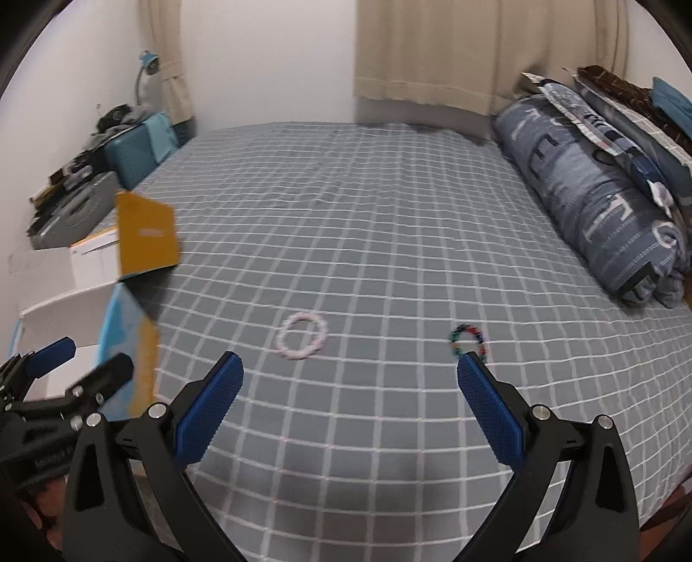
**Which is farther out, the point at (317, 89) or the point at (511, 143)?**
the point at (317, 89)

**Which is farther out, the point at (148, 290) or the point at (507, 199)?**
the point at (507, 199)

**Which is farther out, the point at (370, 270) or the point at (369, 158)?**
the point at (369, 158)

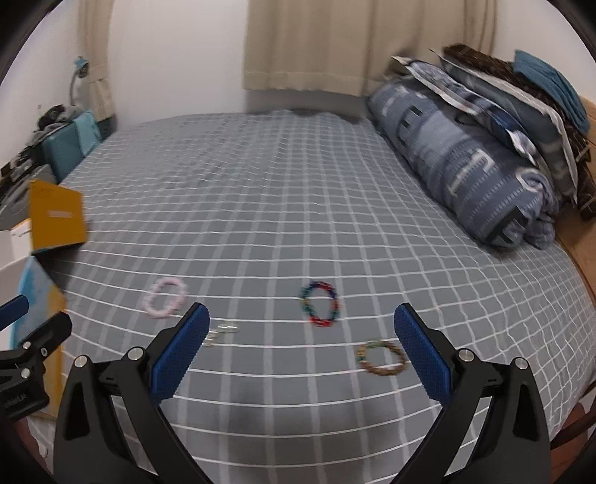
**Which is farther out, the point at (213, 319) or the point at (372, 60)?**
the point at (372, 60)

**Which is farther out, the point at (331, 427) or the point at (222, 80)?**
the point at (222, 80)

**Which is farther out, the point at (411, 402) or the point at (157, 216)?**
the point at (157, 216)

